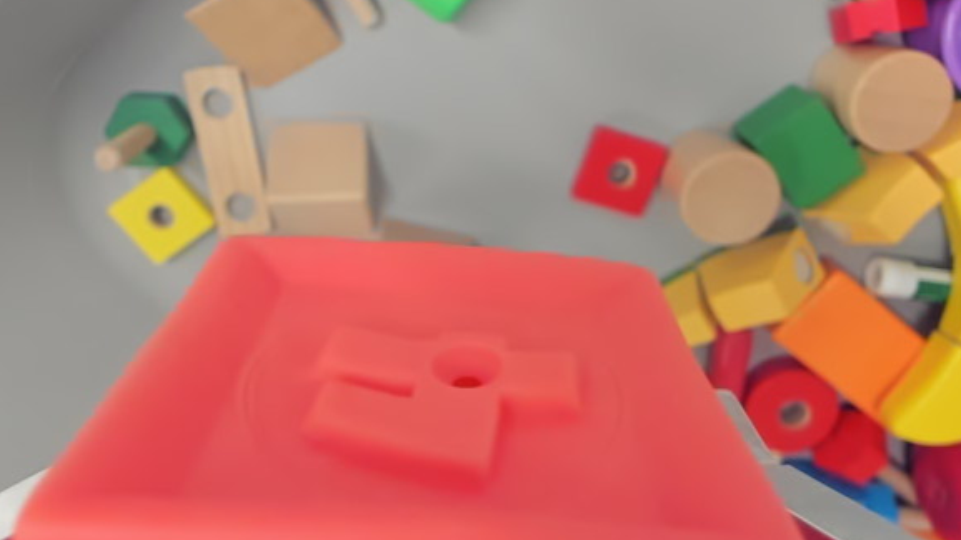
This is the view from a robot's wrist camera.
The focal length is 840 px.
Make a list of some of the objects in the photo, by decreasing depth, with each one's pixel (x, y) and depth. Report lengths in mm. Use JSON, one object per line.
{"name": "wooden cube block", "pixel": [843, 334], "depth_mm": 408}
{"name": "yellow square block", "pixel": [162, 215], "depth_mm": 406}
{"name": "red square block", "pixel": [618, 170], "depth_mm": 404}
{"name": "yellow square block", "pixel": [683, 292], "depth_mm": 402}
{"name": "wooden strip with holes", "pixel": [217, 100], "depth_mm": 391}
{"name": "wooden cube block", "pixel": [317, 174], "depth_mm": 381}
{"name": "yellow square block", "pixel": [761, 282], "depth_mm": 371}
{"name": "wooden cylinder block", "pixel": [725, 192], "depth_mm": 364}
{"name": "yellow square block", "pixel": [895, 192], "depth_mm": 361}
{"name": "wooden cylinder block", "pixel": [888, 99], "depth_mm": 353}

